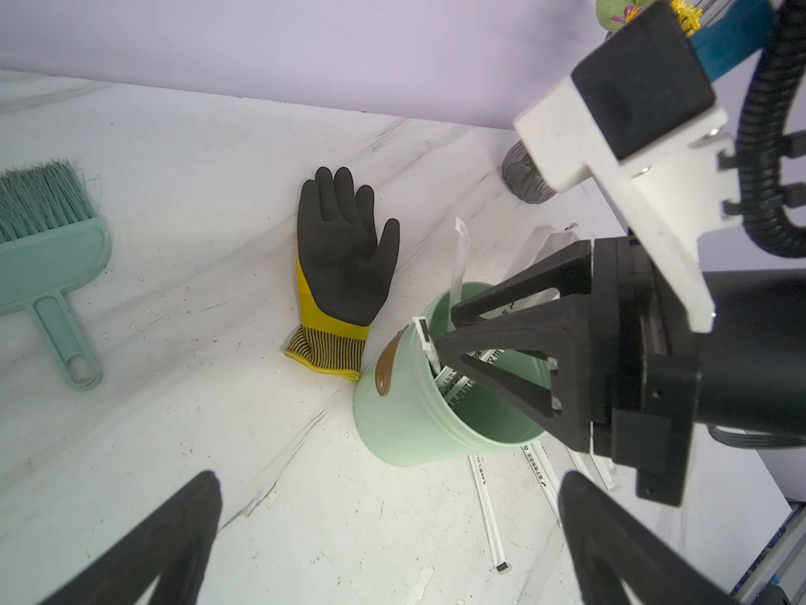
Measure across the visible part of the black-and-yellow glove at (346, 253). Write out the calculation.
Actual span ≈ 22.3 cm
Opposite edges: (335, 373), (353, 180)
Apparent span = √((353 − 335)² + (373 − 180)²) = 194 px
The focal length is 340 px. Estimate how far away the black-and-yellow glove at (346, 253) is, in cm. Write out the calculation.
Distance = focal length × actual span ÷ apparent span = 340 × 22.3 ÷ 194 = 39.1 cm
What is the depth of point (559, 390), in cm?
14.2
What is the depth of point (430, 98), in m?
0.561
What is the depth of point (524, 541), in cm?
33.6
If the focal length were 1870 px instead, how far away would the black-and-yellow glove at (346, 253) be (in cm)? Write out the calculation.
Distance = focal length × actual span ÷ apparent span = 1870 × 22.3 ÷ 194 = 215.0 cm
